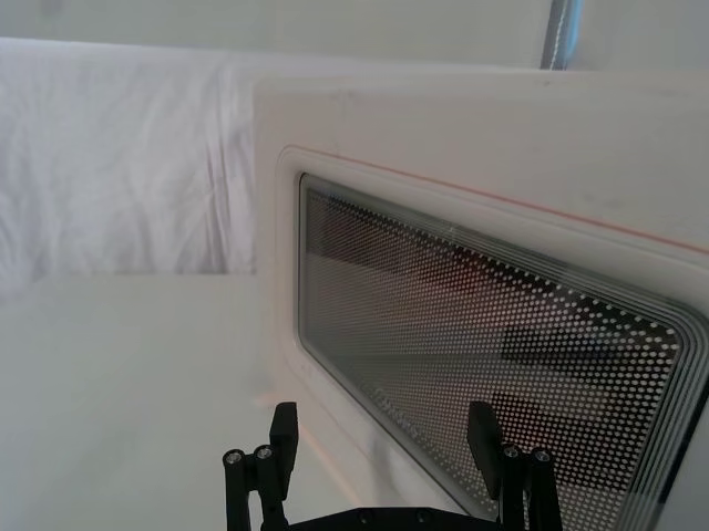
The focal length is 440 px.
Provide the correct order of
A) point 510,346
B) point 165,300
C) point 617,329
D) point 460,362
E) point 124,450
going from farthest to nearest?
point 165,300
point 124,450
point 460,362
point 510,346
point 617,329

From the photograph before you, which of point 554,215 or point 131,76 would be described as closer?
point 554,215

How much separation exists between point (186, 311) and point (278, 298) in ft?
0.788

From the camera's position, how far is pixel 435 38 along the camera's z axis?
857 mm

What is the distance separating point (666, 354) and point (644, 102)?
0.234 ft

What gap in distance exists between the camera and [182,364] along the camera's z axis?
0.427 metres

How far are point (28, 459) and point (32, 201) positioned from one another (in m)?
0.456

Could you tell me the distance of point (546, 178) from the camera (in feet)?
0.451

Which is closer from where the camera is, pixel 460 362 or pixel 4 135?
pixel 460 362

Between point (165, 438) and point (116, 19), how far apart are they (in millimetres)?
776

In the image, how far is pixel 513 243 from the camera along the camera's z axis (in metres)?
0.157

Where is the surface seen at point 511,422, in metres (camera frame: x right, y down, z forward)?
(0.064, 0.065, 0.181)

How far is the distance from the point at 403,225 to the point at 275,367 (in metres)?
0.215

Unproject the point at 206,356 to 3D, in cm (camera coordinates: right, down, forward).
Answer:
(-15.2, 9.1, 44.0)

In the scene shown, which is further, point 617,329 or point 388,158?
point 388,158

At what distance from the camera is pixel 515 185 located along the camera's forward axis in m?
0.147

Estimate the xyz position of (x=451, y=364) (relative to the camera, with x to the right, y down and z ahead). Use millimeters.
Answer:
(43, 45, 200)

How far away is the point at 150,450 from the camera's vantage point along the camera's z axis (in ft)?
1.067

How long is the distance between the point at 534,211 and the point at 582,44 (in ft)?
3.144

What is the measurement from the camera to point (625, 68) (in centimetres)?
91.9

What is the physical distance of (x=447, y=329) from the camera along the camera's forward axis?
0.198m

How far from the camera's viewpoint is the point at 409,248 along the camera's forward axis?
20.8cm

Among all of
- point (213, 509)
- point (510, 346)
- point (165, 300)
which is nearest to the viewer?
point (510, 346)
